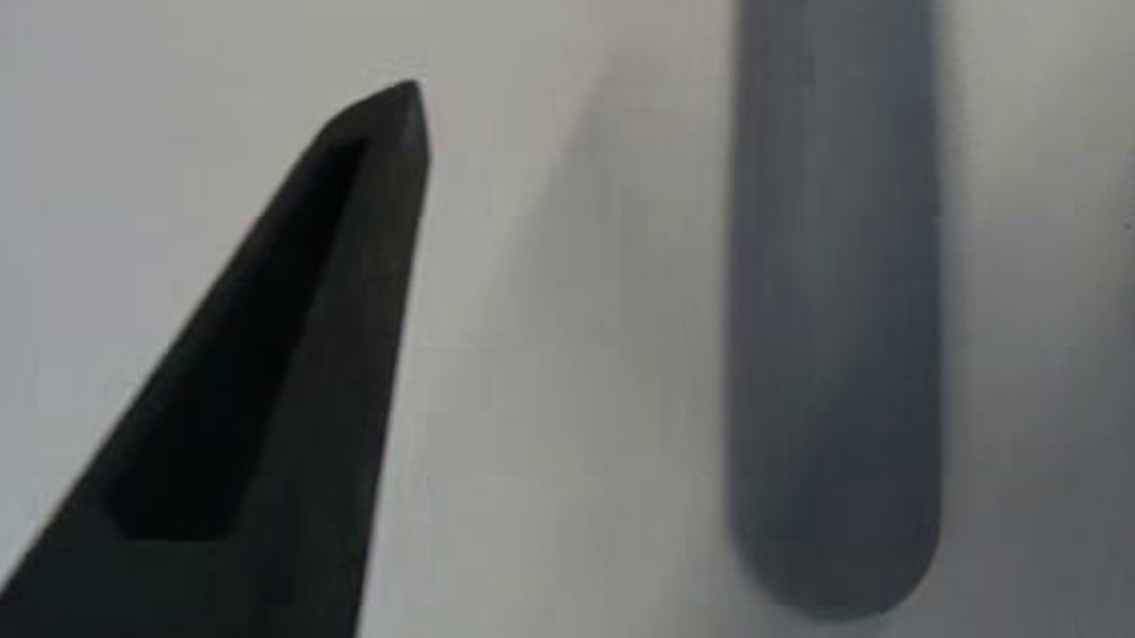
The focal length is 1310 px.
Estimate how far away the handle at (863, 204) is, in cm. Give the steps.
True size ≈ 2.2 cm
Endpoints: (730, 206), (936, 204)
Apparent size = √((936 − 730)² + (206 − 204)²) = 206 px
Depth = focal length × true size ÷ apparent size = 1310 × 2.2 ÷ 206 = 14.0 cm
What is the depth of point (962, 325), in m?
0.15
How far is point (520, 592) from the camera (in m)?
0.18
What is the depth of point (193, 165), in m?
0.19
